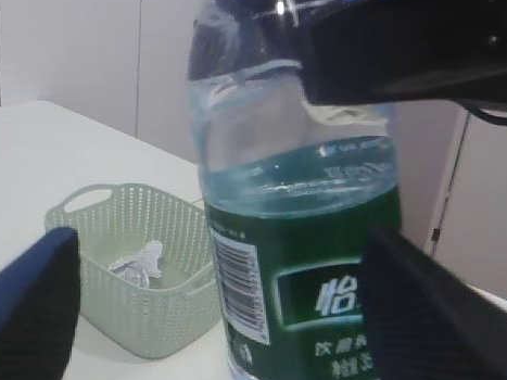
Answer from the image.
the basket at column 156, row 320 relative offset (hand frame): 54 millimeters to the left, then 273 millimeters down, then 293 millimeters forward
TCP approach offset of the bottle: 36 millimeters
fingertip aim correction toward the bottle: 23 millimeters to the right, then 4 millimeters up
